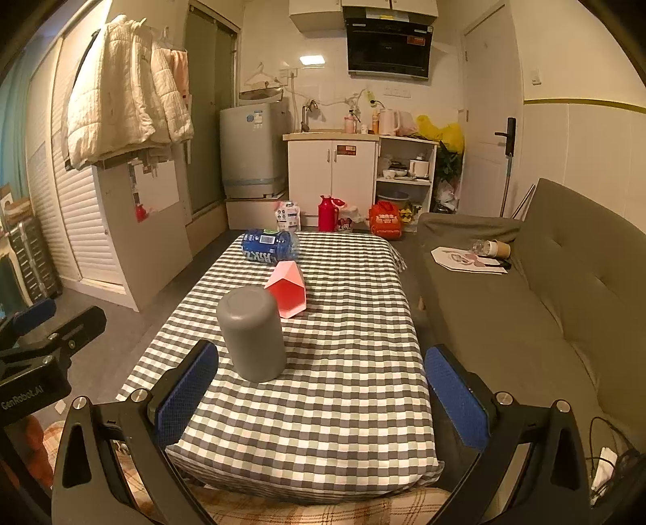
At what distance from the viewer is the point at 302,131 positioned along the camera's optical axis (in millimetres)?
2045

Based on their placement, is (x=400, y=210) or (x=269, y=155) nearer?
(x=269, y=155)

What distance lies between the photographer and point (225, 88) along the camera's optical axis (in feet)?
5.576

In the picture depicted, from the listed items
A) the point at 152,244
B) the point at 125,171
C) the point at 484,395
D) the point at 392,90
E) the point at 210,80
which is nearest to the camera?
the point at 484,395

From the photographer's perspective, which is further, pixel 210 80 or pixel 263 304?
pixel 210 80

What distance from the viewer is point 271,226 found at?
205.4cm

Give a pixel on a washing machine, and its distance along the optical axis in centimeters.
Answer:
(250, 152), 175.1 centimeters

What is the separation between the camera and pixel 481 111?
52.75 inches

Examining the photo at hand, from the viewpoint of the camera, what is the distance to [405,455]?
189mm

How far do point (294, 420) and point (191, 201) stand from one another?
1.783 m

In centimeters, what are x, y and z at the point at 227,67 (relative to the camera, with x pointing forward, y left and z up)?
(162.8, 90.7, 192.9)

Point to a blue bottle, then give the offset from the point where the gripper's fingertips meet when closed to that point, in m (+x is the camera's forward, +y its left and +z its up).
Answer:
[269, 246], offset (0.361, 0.110, 0.085)

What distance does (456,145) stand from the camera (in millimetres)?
1683

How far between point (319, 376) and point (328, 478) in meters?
0.130

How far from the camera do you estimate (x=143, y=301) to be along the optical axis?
1.137 m

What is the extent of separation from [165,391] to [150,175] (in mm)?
1494

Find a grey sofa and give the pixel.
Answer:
[545,307]

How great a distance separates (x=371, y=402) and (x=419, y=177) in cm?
206.2

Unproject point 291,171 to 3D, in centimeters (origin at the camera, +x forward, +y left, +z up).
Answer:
(191.6, 26.3, 81.4)

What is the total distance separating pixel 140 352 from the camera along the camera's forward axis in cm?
86.4
